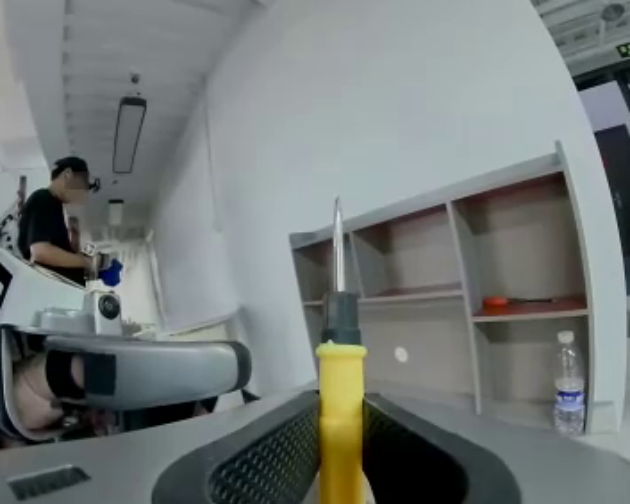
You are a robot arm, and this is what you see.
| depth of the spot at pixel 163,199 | 3119 mm |
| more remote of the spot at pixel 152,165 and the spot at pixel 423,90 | the spot at pixel 152,165 |
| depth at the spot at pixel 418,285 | 761 mm |
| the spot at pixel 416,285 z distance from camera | 766 mm |
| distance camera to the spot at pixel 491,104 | 549 mm |
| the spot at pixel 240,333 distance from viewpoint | 1725 mm |
